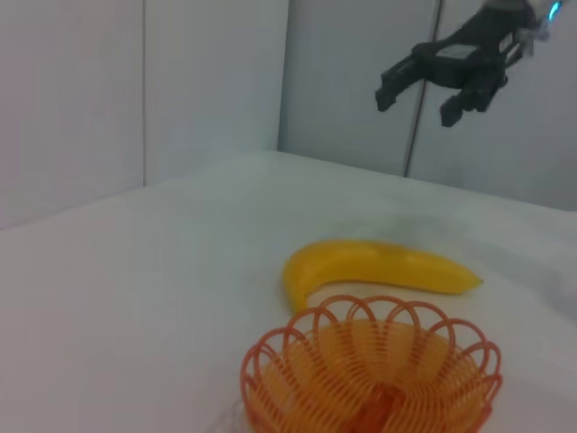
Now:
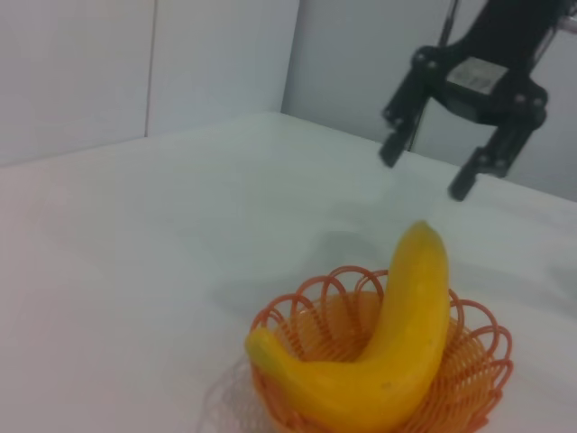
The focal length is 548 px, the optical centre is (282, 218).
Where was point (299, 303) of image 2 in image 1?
[291, 336]
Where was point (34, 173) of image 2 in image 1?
[36, 232]
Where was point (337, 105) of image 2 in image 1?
[331, 138]
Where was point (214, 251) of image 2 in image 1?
[212, 292]
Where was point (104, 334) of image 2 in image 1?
[105, 383]
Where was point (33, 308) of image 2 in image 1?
[37, 363]
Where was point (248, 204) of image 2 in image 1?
[245, 242]
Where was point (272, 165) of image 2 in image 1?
[269, 202]
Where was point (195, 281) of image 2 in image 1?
[194, 323]
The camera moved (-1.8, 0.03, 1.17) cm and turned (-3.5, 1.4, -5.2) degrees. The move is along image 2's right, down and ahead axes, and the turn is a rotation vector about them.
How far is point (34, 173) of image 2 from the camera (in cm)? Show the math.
In image 1: (36, 232)
Lens distortion: small
Without the rotation = (36, 232) rotated by (3.5, -1.4, 5.2) degrees = (21, 175)
Parallax in x = 21 - 34 = -13 px
Pixels from centre = 21 - 282 = -261 px
Depth = (focal length * move right - pixels from centre * move ahead) / parallax = (548 * (-1.8) - (-261) * 1.17) / (-13) = (-986.4 - (-305.37)) / (-13) = -681.03 / (-13) = 52.4 cm
